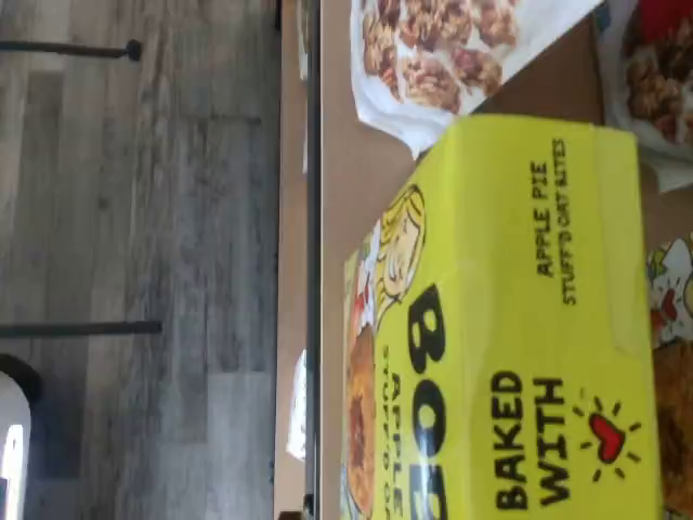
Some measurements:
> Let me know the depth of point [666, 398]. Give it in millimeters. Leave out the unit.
251
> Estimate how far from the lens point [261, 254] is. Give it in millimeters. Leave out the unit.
1046
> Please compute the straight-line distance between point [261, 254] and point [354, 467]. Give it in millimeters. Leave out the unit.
830
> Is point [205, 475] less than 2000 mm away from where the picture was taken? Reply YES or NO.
YES
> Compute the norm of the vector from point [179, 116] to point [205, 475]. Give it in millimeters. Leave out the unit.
571
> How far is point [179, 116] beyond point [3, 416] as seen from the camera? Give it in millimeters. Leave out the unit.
444
